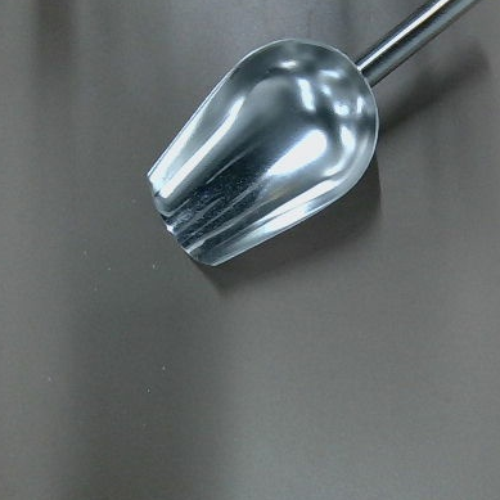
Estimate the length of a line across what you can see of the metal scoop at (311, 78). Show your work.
Actual size: about 8.0 cm
Edges: (275, 42), (375, 142)
Size in pixels = sqrt((375 - 275)^2 + (142 - 42)^2) = 141 px
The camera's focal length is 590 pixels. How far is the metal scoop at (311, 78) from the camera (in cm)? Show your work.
Depth = focal length * actual size / size in pixels = 590 * 8.0 / 141 = 33.5 cm
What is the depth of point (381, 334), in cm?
35.8
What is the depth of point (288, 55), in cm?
33.6
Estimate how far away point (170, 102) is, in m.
0.374
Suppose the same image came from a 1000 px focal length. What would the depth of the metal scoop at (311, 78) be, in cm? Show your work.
Depth = focal length * actual size / size in pixels = 1000 * 8.0 / 141 = 56.7 cm
